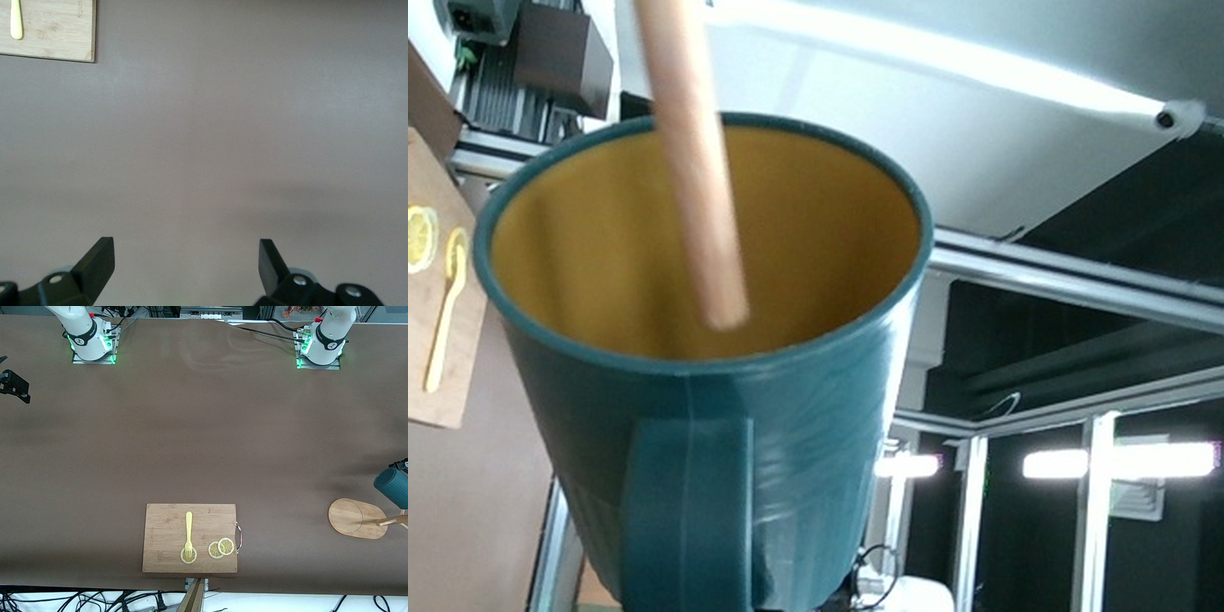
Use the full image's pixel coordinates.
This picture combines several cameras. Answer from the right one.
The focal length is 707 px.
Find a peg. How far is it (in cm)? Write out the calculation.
Position in the image: (686, 130)
Endpoints: (660, 137), (722, 125)
Size in the image = sqrt((722 - 660)^2 + (137 - 125)^2) = 63 px
Real size ≈ 1.1 cm
Depth = focal length * real size / size in the image = 707 * 1.1 / 63 = 12.3 cm
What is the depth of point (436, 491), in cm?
89.2
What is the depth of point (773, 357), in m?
0.100
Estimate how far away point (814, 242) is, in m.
0.155
